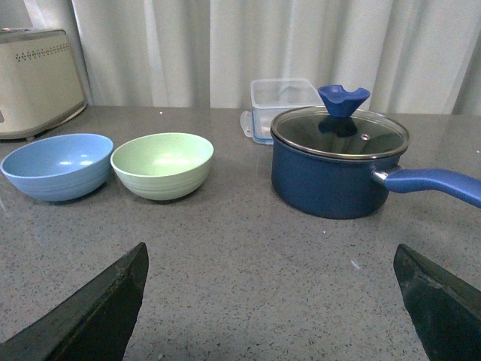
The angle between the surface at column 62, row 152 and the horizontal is 68°.
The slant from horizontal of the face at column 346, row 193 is 85°.
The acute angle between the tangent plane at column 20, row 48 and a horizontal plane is 88°.
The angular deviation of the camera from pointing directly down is 59°.
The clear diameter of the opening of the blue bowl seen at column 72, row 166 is 0.129 meters.
